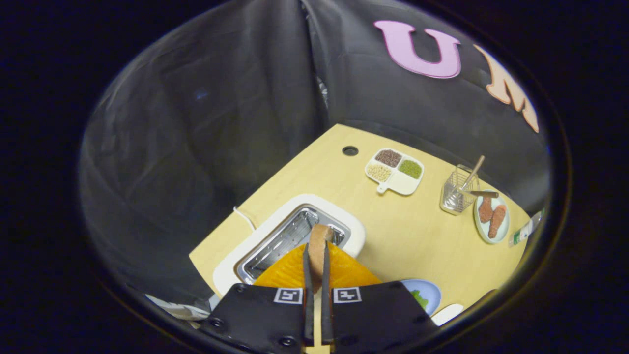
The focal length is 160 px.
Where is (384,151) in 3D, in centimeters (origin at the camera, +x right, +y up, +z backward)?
(20.8, 11.8, -47.8)

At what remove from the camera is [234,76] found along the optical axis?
0.370 meters

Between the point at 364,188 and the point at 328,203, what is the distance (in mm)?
237

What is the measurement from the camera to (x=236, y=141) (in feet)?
1.697

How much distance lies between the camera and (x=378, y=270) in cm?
27.0

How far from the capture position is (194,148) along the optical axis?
0.399 meters

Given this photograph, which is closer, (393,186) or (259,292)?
(259,292)

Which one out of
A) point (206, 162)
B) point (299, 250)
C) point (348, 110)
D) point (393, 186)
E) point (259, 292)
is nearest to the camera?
point (259, 292)

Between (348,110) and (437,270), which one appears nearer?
(437,270)

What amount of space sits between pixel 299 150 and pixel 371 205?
506 millimetres

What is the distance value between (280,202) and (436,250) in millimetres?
419

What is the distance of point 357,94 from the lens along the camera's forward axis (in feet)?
1.866

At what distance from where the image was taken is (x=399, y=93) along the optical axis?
1.495 feet

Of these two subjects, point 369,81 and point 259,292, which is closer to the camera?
point 259,292

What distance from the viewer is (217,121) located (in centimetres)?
42.4

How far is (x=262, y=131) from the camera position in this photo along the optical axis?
22.74 inches

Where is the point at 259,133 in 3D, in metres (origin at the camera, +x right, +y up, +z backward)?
(-0.232, 0.223, -0.573)

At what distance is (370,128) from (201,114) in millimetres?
684

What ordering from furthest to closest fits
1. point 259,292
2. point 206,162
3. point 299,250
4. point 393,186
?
point 206,162, point 393,186, point 299,250, point 259,292

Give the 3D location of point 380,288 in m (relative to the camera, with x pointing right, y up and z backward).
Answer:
(0.033, -0.064, -0.063)

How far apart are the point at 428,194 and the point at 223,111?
0.697 meters

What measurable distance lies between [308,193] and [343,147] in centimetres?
23.7

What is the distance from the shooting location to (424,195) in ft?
1.211
